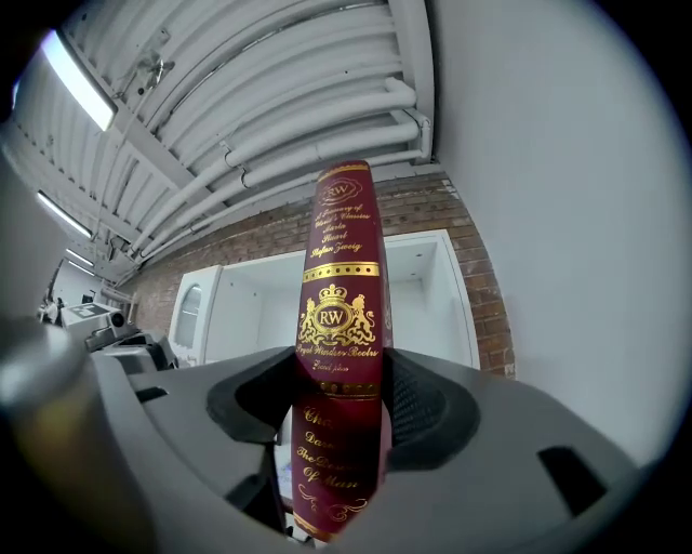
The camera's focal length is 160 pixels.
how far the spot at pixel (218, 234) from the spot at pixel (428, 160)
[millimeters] That's roughly 1718 millimeters.
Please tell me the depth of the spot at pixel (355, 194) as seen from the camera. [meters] Roughly 0.106 meters from the viewpoint.
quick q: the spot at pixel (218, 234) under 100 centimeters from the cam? No
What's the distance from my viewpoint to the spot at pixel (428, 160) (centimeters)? 87.5 centimeters or so.
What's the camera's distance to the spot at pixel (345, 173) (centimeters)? The camera is 11.3 centimeters from the spot at pixel (345, 173).
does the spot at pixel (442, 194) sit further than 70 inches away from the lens No
